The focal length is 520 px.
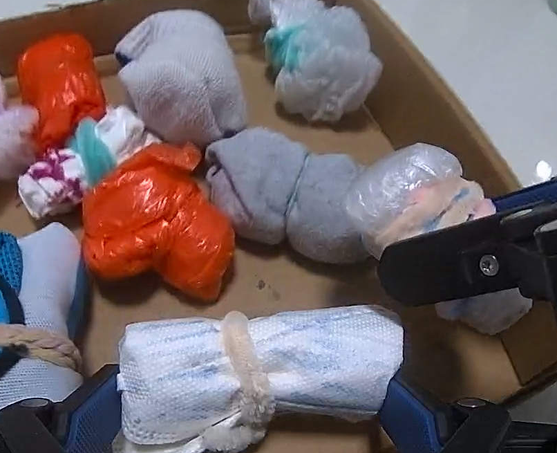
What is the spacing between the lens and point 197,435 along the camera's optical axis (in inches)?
4.96

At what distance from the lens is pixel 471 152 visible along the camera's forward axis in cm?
18.9

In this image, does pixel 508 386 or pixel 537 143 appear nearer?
pixel 508 386

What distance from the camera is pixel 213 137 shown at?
7.66 inches

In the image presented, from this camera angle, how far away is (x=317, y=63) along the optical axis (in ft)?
0.677

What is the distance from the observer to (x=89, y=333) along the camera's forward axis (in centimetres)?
16.5

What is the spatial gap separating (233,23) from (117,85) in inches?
2.69

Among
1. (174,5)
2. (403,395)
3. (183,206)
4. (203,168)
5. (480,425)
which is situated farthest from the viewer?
(174,5)

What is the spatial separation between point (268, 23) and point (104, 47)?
0.081m

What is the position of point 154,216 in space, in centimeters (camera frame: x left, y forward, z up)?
(4.1, 16.5, 0.4)

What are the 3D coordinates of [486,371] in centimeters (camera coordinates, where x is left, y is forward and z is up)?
(-7.8, 17.4, -5.3)

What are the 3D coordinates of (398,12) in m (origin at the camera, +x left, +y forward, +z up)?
(-0.083, 0.323, 0.147)

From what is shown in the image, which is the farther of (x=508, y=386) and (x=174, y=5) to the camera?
(x=174, y=5)

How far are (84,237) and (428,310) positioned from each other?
5.08 inches

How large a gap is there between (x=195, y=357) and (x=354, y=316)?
0.044 m

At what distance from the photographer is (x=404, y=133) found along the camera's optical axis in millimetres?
224

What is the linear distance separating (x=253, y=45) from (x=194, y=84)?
9.4cm

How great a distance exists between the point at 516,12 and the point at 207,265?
0.342m

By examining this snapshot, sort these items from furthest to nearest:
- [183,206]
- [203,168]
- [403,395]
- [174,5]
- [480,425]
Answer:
1. [174,5]
2. [203,168]
3. [183,206]
4. [403,395]
5. [480,425]

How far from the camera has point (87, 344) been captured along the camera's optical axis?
0.163 metres

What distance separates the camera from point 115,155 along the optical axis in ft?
0.603

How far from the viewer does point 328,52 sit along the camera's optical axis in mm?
204

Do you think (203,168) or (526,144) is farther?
(526,144)
